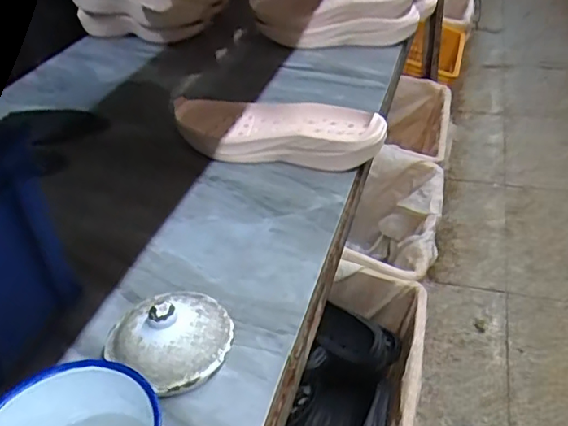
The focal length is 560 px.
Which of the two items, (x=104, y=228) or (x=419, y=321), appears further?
(x=419, y=321)

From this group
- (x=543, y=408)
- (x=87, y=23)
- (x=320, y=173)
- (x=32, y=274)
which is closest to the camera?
(x=32, y=274)

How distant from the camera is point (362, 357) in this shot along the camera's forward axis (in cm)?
103.9

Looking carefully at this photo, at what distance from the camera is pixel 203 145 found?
2.383 ft

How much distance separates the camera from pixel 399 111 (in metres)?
1.84

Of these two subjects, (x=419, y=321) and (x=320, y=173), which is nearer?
(x=320, y=173)

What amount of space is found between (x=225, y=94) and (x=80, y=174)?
0.44 meters

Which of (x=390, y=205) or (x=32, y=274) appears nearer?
(x=32, y=274)

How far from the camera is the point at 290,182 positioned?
2.194ft

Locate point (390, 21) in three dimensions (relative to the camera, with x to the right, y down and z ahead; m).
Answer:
(0.182, -0.329, 0.961)

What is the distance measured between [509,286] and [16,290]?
167.9cm

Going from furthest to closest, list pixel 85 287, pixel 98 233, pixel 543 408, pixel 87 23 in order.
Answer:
pixel 543 408 → pixel 87 23 → pixel 98 233 → pixel 85 287

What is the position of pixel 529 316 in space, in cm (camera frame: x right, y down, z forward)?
(74.4, 31.5, 170.1)

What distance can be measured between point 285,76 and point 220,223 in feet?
1.32

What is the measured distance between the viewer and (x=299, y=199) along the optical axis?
63.3cm

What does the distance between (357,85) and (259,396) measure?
1.909ft

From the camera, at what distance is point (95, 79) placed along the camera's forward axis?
1035 millimetres

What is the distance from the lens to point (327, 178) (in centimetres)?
66.3

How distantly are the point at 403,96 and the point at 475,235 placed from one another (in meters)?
0.59

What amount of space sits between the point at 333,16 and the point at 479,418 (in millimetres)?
1079

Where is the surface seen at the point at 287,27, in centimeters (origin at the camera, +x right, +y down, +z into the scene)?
(0.7, -35.4, 106.7)

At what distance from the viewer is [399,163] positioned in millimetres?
1491

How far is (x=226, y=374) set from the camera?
446 millimetres
